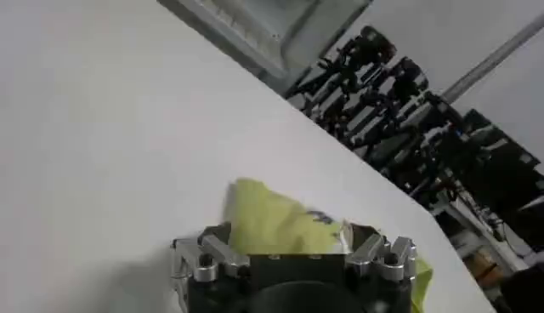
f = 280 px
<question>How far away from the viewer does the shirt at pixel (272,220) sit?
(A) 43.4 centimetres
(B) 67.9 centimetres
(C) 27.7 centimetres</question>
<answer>(C) 27.7 centimetres</answer>
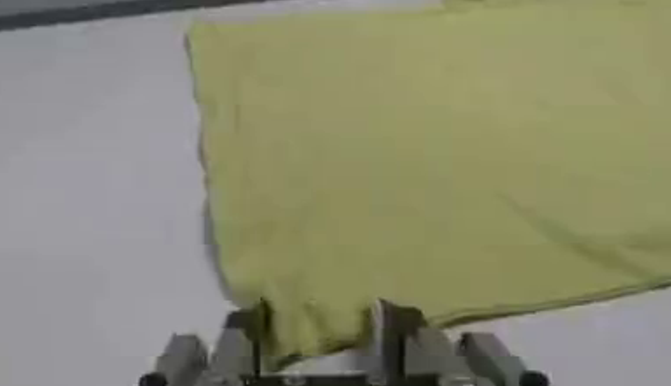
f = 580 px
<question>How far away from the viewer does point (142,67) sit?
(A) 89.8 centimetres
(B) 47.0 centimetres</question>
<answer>(B) 47.0 centimetres</answer>
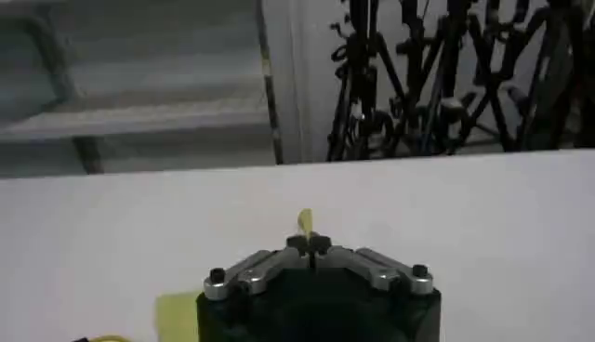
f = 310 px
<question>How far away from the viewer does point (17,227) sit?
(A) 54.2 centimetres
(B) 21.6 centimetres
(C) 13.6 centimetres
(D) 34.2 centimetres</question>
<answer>(D) 34.2 centimetres</answer>
